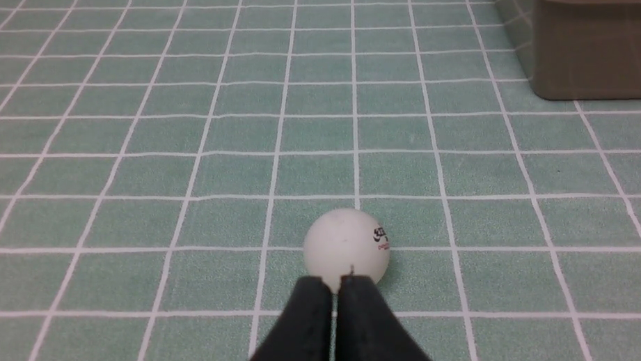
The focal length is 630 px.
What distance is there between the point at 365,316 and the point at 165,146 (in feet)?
0.961

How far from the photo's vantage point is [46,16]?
50.0 cm

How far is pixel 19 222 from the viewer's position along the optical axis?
0.325m

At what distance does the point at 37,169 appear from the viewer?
0.357 meters

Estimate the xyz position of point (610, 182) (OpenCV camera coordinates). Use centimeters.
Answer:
(15.4, 0.1, 33.5)

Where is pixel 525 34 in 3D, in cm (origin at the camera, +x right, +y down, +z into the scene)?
(12.5, -8.9, 38.3)

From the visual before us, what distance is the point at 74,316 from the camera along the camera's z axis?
0.280 meters

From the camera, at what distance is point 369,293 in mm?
105

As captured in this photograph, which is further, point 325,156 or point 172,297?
point 325,156

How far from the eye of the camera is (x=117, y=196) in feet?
1.110

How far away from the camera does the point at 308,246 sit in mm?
281

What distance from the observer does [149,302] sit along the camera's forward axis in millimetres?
284

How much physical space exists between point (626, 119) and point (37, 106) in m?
0.365

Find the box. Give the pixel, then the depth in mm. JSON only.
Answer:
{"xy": [637, 47], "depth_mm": 350}

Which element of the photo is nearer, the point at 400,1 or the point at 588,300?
the point at 588,300

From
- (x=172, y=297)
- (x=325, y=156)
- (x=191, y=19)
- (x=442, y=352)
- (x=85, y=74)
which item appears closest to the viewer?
(x=442, y=352)

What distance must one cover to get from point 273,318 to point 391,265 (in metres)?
0.061

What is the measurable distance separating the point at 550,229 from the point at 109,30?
1.157ft
